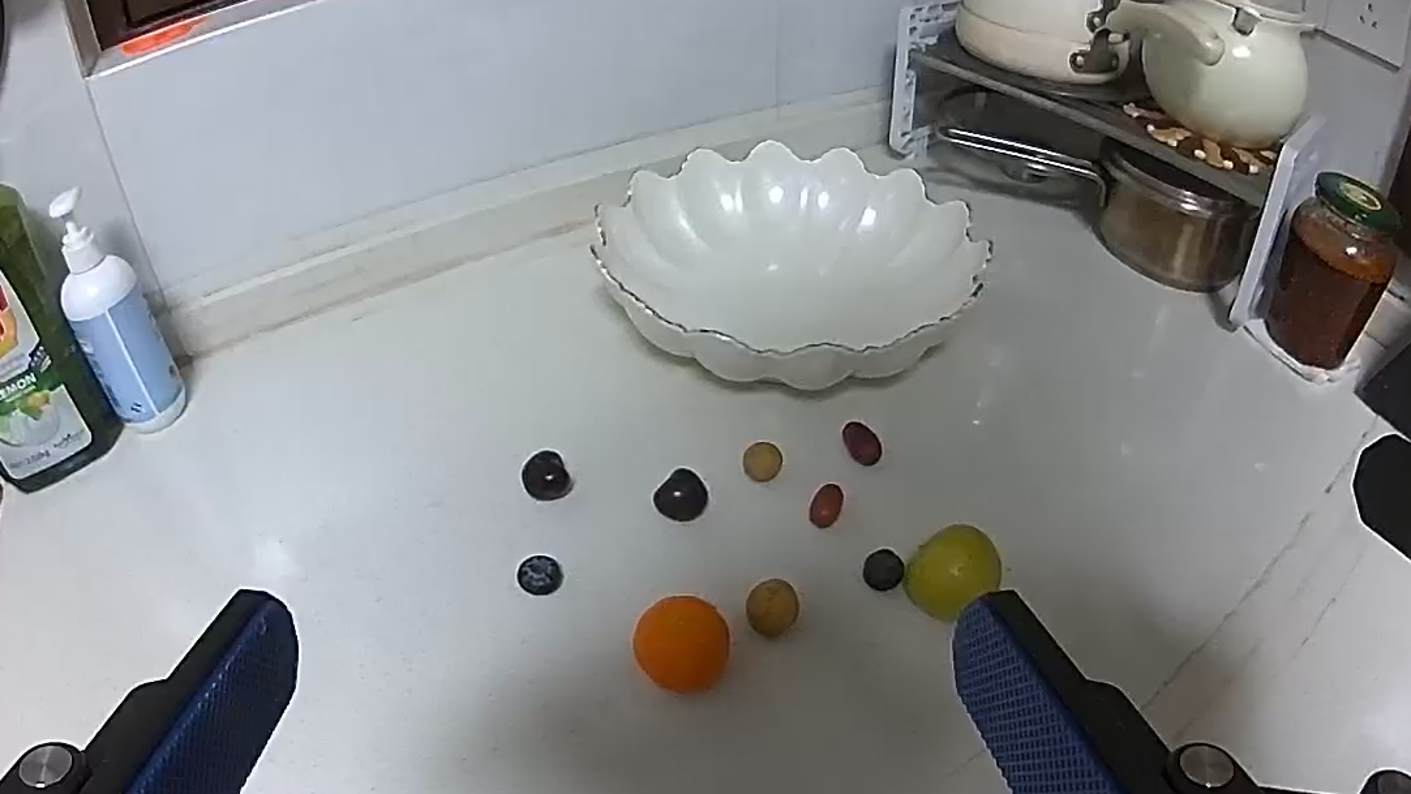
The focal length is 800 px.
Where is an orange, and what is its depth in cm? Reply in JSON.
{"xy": [681, 640], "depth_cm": 34.0}
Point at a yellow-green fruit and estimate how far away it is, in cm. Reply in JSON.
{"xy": [951, 569], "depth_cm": 35.0}
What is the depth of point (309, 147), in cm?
57.1
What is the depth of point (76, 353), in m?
0.471
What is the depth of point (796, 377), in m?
0.473
